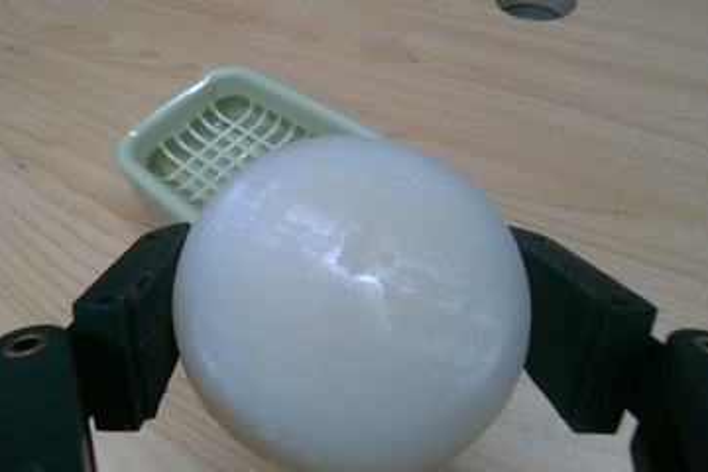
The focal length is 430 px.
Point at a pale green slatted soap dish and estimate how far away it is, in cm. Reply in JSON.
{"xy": [238, 113], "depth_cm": 22.8}
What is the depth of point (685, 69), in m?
0.231
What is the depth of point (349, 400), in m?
0.064
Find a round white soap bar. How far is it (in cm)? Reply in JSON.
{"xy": [353, 299], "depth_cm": 6.9}
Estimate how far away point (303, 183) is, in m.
0.078
